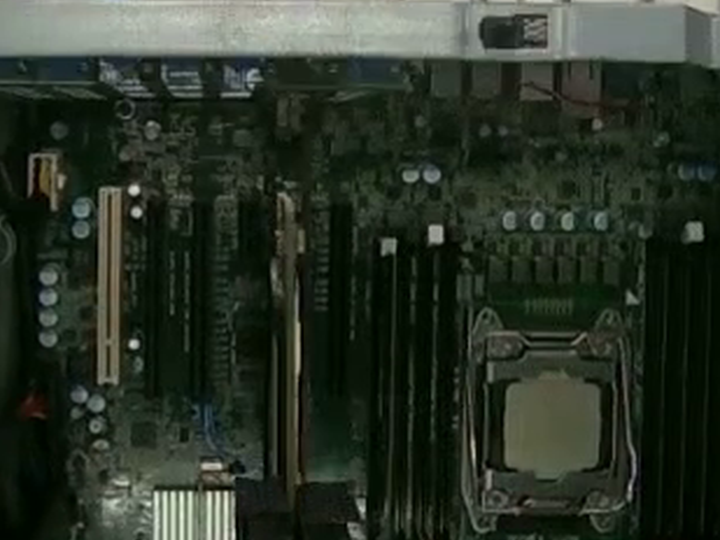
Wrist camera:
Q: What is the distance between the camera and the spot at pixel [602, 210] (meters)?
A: 0.430 meters
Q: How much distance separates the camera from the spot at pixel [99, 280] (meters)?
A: 0.389 meters
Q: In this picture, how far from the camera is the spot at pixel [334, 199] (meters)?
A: 0.415 meters
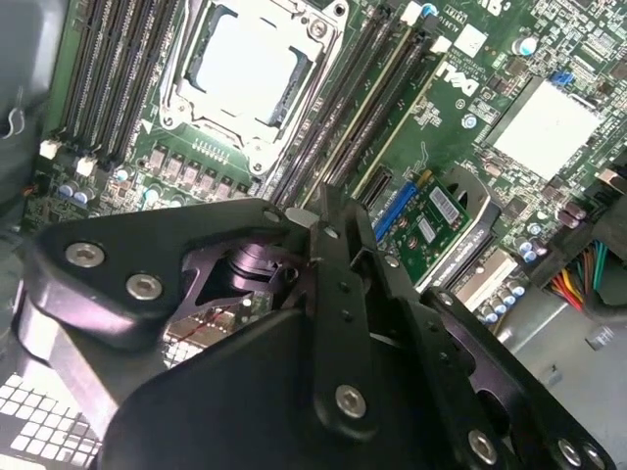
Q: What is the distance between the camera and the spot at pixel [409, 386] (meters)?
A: 0.082 meters
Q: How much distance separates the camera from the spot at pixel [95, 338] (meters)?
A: 0.067 meters
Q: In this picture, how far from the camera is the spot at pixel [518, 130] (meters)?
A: 0.210 meters
